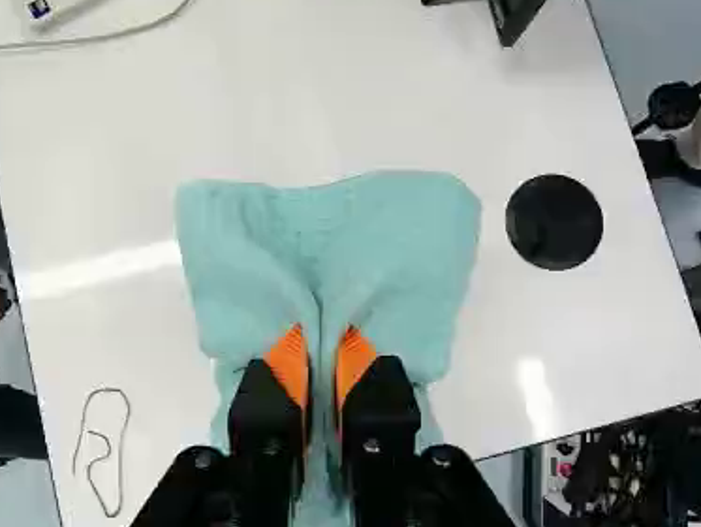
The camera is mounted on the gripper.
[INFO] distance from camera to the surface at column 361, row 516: 108 mm
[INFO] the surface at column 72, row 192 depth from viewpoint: 406 mm
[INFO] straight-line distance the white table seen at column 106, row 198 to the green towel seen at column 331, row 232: 287 mm
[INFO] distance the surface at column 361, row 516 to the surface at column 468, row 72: 422 mm
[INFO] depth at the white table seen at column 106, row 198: 407 mm
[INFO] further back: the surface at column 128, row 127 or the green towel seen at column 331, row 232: The surface at column 128, row 127
